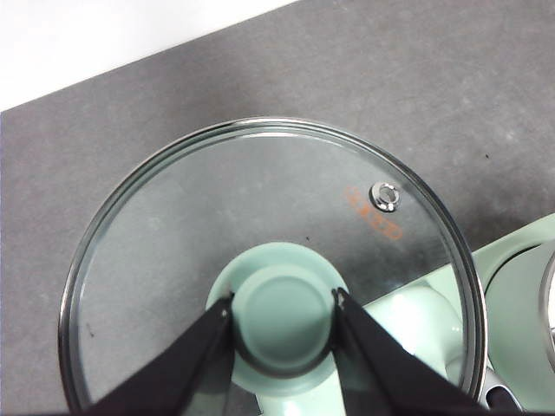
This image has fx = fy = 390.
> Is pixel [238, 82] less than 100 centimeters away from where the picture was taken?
yes
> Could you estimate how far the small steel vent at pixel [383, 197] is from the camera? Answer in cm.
about 16.6 centimeters
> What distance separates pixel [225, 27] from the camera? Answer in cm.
about 50.0 centimeters
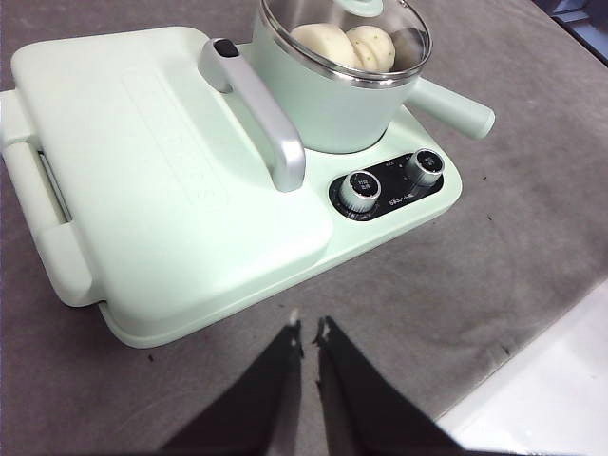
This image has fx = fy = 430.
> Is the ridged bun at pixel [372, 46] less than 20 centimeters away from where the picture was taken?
no
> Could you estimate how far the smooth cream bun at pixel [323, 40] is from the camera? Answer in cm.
about 38.0 centimeters
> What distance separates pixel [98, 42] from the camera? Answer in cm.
about 35.3 centimeters
